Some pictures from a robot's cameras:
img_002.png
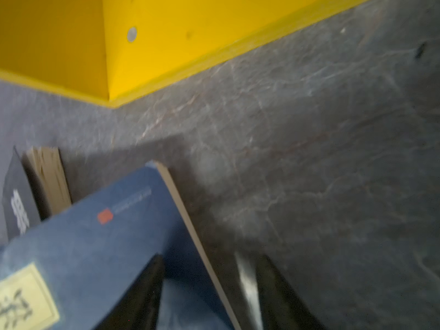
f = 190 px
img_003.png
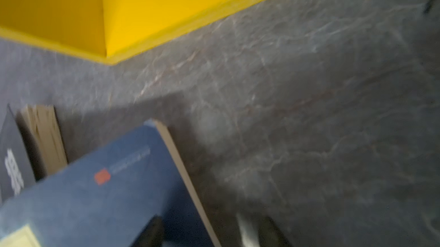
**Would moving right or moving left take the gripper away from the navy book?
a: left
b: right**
b

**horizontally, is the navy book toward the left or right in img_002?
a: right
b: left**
b

